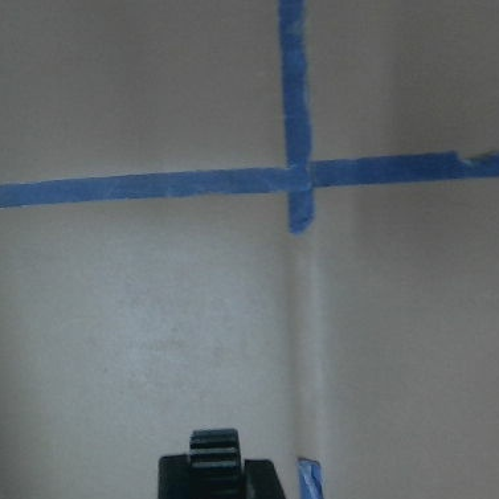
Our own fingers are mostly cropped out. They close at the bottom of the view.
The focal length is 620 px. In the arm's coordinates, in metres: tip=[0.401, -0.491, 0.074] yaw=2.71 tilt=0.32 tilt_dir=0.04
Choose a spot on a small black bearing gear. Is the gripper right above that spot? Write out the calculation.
Small black bearing gear: pixel (213, 467)
Spot straight below the gripper: (261, 373)
Offset right in the image: about 0.002 m
Offset up in the image: about 0.016 m (measured in the arm's xy plane; from this camera angle, the point appears below the landing spot)
Image right, in the arm's axes = (cos(yaw), sin(yaw)) = (cos(2.71), sin(2.71)) = (-0.908, 0.418)
Image up, in the arm's axes = (-sin(yaw), cos(yaw)) = (-0.418, -0.908)
Move = offset right * image right + offset up * image up = 0.002 * (-0.908, 0.418) + 0.016 * (-0.418, -0.908) = (-0.009, -0.014) m
New position = tip + move = (0.401, -0.491) + (-0.009, -0.014) = (0.392, -0.505) m
Length of the move = sqrt((-0.009)^2 + (-0.014)^2) = 0.017 m
Lined up (within 0.02 m)? 0.017 < 0.02, so yes
